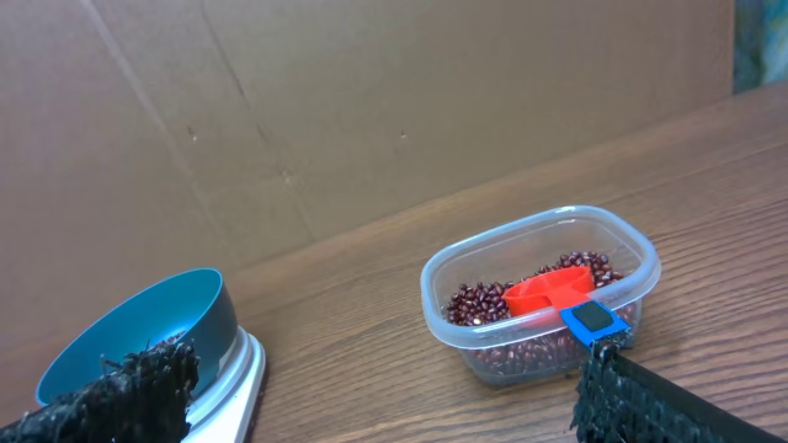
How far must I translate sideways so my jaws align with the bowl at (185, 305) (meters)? 0.230 meters to the left
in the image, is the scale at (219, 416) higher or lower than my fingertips Lower
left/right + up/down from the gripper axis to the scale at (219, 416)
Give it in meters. 0.147 meters to the left, 0.222 meters down
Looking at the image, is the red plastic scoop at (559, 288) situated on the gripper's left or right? Right
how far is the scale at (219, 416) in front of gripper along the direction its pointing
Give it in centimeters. Approximately 16.5 centimeters
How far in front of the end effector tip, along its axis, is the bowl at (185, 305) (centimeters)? Approximately 28.8 centimeters
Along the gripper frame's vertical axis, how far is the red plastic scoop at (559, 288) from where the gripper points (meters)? 0.081 meters down
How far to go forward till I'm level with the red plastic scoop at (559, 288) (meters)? Approximately 0.153 meters
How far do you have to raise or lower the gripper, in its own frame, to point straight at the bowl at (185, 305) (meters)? 0.199 meters down
